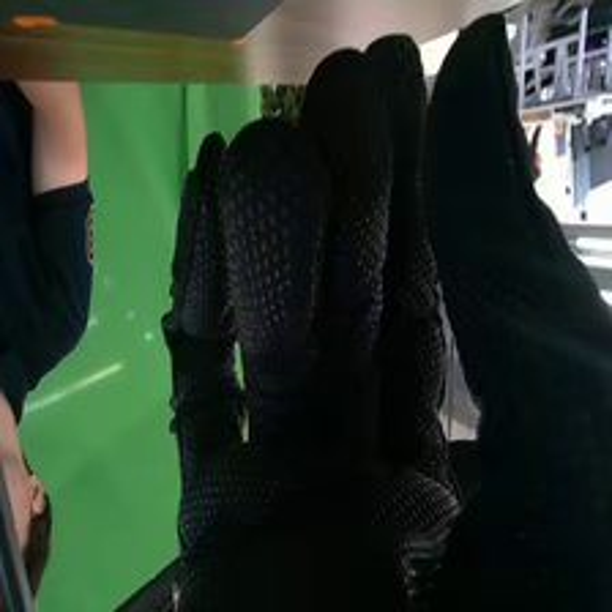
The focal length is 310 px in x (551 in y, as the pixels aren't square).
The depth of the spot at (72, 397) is 103.4 cm.
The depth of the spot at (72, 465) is 106.2 cm.
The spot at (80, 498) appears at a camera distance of 108.8 cm.
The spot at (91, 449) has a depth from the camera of 108.1 cm.
